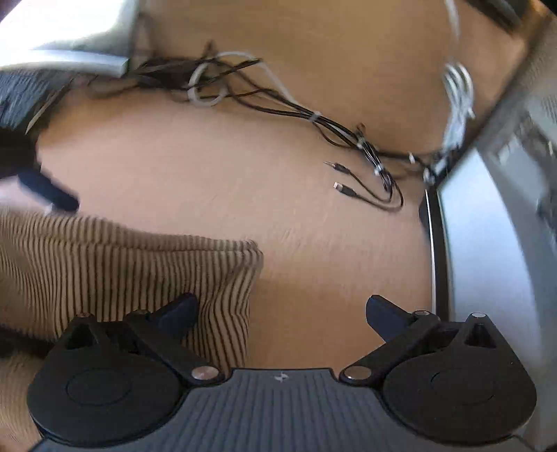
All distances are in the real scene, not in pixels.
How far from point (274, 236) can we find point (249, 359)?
0.347 ft

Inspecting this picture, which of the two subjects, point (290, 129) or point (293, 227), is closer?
point (293, 227)

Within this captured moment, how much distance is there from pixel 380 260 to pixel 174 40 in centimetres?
44.1

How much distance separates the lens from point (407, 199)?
1.041 feet

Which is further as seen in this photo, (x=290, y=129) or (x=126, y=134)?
(x=290, y=129)

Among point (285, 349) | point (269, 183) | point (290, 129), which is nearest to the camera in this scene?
point (285, 349)

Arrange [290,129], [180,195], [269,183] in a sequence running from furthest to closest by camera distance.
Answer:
[290,129], [269,183], [180,195]

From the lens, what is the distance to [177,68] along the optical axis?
306 mm

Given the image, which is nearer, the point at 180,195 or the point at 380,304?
the point at 380,304

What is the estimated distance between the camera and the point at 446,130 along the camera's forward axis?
0.975ft

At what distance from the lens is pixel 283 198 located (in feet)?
0.830

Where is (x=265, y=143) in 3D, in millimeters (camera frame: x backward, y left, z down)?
(-299, 21, -116)

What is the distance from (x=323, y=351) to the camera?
176mm

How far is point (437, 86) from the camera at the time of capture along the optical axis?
26.3cm

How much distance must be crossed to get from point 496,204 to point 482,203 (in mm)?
22

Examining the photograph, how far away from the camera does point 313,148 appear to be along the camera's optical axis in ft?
1.050

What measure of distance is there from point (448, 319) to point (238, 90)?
39.5 centimetres

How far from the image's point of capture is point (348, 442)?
3.4cm

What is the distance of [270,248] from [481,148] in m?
0.273

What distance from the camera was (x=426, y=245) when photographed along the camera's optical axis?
27.8 centimetres

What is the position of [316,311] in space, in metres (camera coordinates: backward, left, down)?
(-0.194, -0.026, 0.055)

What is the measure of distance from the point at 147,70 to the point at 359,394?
0.452 meters

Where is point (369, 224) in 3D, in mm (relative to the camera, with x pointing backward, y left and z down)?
(-268, -94, -16)
